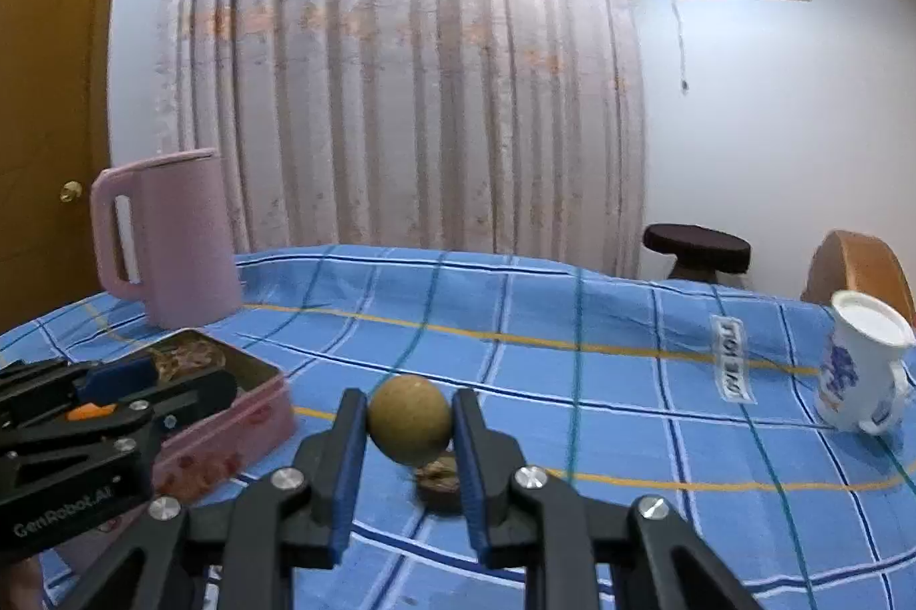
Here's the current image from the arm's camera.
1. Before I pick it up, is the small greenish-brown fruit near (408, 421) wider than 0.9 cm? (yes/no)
yes
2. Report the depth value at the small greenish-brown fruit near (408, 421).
approximately 0.106 m
